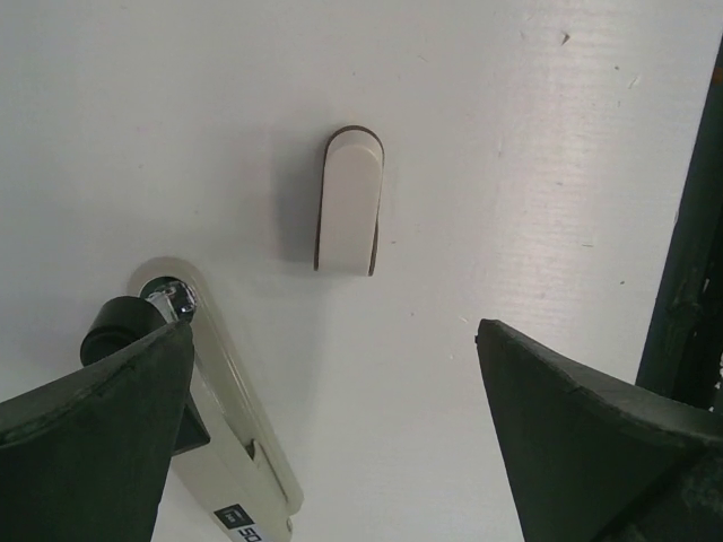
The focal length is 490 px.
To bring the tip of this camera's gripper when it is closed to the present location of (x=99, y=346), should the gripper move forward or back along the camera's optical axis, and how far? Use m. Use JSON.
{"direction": "forward", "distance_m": 0.023}

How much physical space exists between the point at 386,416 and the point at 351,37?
7.29 inches

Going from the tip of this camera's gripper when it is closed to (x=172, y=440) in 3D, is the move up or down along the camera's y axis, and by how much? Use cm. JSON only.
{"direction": "down", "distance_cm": 2.7}

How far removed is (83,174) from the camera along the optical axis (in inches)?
8.78

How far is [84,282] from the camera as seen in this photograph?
0.770 ft

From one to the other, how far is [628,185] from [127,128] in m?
0.236

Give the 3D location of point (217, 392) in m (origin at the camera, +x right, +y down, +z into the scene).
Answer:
(-0.074, 0.063, 0.247)

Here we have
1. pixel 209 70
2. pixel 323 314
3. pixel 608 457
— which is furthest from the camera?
pixel 323 314

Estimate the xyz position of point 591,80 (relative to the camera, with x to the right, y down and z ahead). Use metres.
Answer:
(0.103, -0.086, 0.223)

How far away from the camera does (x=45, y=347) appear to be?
241mm

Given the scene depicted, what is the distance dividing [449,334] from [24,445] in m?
0.204

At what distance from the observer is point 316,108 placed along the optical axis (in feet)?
0.725

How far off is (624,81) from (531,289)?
0.103 metres

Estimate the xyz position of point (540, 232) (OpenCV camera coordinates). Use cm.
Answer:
(8.6, -1.9, 23.8)

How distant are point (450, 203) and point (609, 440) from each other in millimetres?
164

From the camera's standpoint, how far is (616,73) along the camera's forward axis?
0.223m

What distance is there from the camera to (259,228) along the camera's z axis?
9.14 inches

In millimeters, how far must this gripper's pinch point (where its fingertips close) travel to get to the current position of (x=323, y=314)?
95

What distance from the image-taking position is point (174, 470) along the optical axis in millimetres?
201

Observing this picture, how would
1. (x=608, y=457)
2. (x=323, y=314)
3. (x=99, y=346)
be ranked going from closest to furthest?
(x=608, y=457), (x=99, y=346), (x=323, y=314)

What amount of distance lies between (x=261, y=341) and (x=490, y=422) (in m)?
0.128

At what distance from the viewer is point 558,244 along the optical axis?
0.787 ft

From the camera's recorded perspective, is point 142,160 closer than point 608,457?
No

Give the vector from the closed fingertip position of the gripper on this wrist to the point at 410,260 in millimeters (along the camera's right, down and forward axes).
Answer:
(32, -24, 90)

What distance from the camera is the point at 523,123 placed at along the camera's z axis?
0.226 metres

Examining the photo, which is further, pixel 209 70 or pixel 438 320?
pixel 438 320

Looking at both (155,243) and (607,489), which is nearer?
(607,489)
